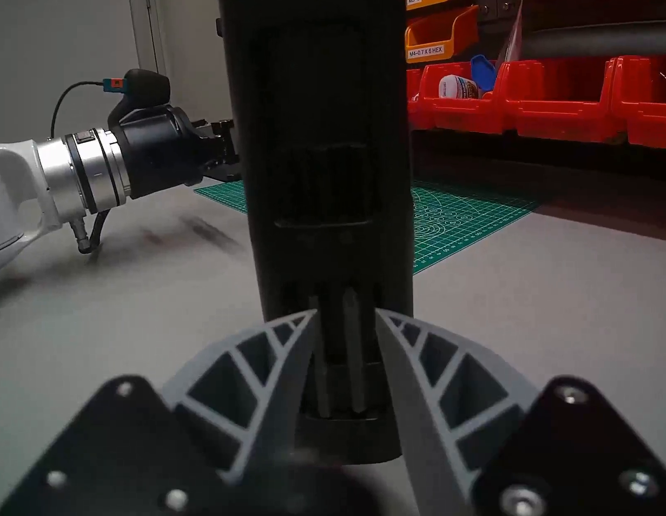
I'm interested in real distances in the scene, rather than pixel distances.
Compute the norm of the vector from the spot at (629, 27) to the spot at (639, 5). Tell me briefly.
Answer:
~2.8 centimetres
What's the as-the-crow-flies distance from the spot at (198, 261) to the point @ (318, 84)? Tell me briefly.
Answer:
Somewhere around 28.8 centimetres.
Checking: how far is the spot at (495, 4) from the spot at (91, 208)? Tell me briefly.
Answer:
approx 56.6 centimetres
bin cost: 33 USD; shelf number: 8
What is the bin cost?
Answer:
The bin cost is 33 USD.
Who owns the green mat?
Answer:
Can't tell from the photo.
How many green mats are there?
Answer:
There is one green mat.
The point @ (318, 84) and the spot at (427, 75): which is further from the camera? Tell me briefly.
Answer:
The spot at (427, 75), I'd say.
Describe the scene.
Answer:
Two grey ribbed gripper fingers are at a tall black object standing on a light grey table. Behind it are a green cutting mat and a row of red bins, with a yellow-orange bin above them. A white and silver robot arm with a black end is on the left.
